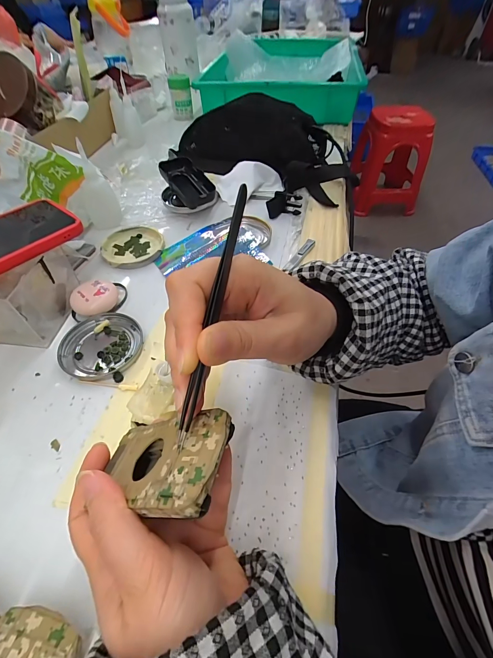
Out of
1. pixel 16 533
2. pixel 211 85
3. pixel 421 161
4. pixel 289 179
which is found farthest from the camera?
pixel 421 161

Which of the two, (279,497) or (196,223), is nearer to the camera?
(279,497)

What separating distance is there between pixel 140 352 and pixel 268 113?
17.90 inches

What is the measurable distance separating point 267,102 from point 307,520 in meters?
0.593

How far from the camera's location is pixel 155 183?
534 mm

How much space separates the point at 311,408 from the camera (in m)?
0.274

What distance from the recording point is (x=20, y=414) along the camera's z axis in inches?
10.72

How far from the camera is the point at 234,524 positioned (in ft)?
0.717

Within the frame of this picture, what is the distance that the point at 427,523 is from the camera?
23.9 cm

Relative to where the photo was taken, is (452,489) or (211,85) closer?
(452,489)

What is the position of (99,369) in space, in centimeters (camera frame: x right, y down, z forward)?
(-14.3, 3.9, 29.9)

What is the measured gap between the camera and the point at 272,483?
23.5 cm

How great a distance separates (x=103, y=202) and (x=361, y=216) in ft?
5.768

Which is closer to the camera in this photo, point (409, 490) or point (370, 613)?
point (409, 490)

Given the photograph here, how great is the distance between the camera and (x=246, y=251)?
0.406 m

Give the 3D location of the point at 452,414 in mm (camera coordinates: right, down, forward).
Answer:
(165, 69, 247)

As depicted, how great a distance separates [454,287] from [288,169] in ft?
1.054

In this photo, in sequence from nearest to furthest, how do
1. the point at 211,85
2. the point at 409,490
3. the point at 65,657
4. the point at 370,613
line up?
the point at 65,657 → the point at 409,490 → the point at 370,613 → the point at 211,85

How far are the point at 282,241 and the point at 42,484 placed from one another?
372 millimetres

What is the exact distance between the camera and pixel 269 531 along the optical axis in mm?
216

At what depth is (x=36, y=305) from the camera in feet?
0.991

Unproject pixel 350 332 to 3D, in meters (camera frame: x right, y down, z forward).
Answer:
(0.078, 0.003, 0.232)

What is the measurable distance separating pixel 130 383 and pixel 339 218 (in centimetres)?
36.5
